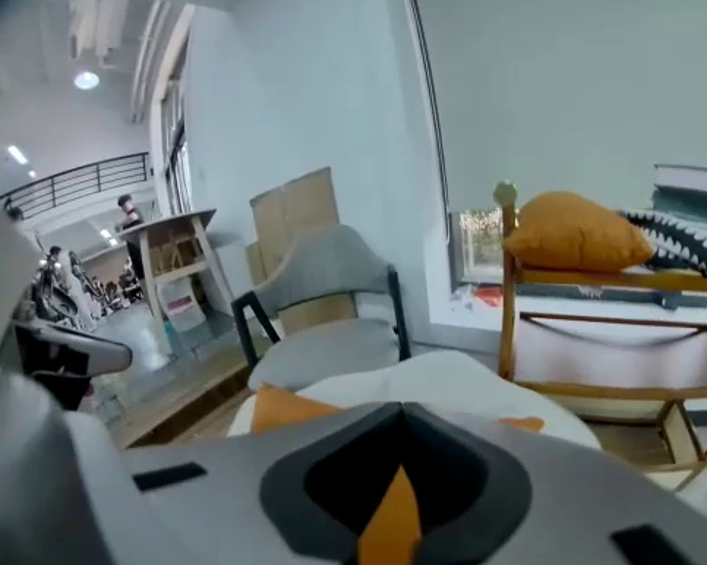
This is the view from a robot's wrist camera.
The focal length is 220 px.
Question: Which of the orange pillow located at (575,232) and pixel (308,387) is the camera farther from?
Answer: Pixel (308,387) is the more distant one.

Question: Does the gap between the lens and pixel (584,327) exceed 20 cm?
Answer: yes

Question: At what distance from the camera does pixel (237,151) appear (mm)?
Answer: 1242 mm from the camera.

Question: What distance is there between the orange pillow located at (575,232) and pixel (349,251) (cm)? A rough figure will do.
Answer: The distance is about 70 cm.

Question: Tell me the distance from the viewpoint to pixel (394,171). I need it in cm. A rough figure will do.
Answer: Close to 65 cm.

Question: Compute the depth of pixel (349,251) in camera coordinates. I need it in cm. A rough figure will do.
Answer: The camera is 82 cm from pixel (349,251).

